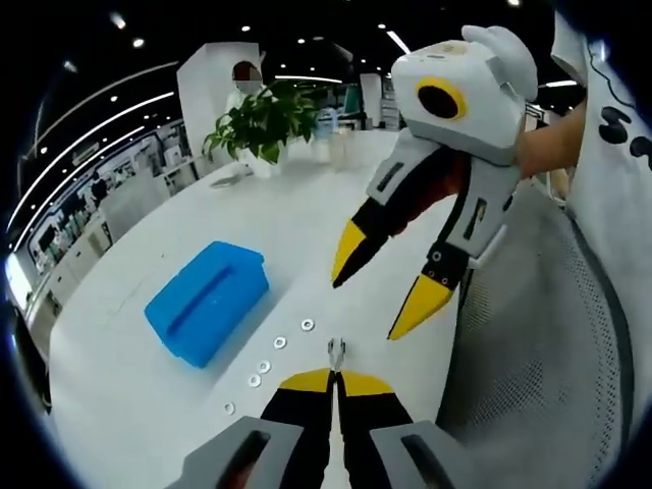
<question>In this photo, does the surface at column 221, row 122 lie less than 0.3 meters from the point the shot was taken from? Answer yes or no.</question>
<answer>no</answer>
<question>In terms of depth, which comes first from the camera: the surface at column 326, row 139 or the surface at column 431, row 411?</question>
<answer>surface at column 431, row 411</answer>
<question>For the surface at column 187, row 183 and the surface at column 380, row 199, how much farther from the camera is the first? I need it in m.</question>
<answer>2.829</answer>
